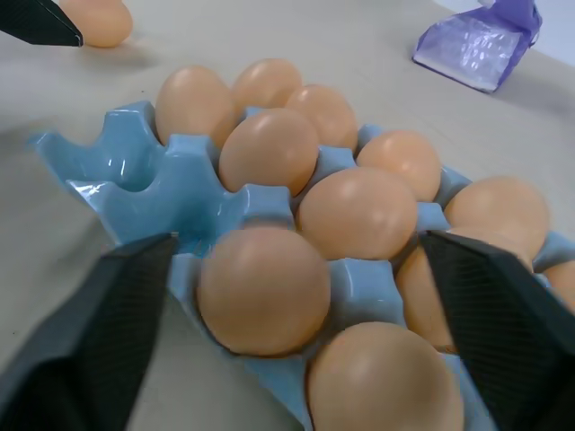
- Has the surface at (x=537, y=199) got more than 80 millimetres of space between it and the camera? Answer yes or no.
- yes
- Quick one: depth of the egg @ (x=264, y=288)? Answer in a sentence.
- That's 101 millimetres.
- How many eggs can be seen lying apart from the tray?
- One egg
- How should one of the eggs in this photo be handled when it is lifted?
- It should be gripped gently around its sides and lifted slowly, so that the shell does not crack.
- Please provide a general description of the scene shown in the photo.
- A blue tray holding many brown eggs rests on a pale surface, with some of its hollows left empty. Another egg lies apart at the upper left, and a crumpled purple and silvery item lies at the upper right. Dark, blurred gripper fingers appear at the lower edge.
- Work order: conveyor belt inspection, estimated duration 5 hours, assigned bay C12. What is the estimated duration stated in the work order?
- The estimated duration stated in the work order is 5 hours.
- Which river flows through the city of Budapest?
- The Danube
